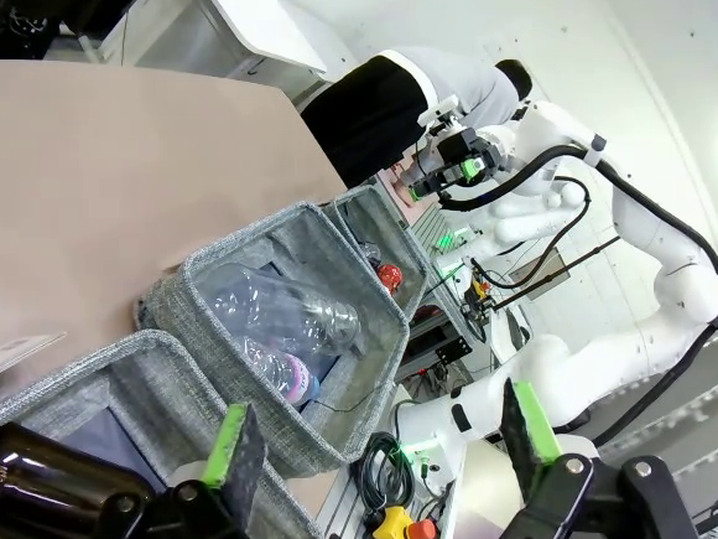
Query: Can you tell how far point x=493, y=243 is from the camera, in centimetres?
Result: 188.4
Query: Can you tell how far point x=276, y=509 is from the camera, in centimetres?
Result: 30.9
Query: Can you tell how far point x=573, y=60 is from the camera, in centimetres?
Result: 256.0
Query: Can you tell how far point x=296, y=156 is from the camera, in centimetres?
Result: 86.2
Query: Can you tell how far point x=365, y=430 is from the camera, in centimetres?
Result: 39.5
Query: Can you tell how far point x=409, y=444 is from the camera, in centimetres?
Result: 85.4
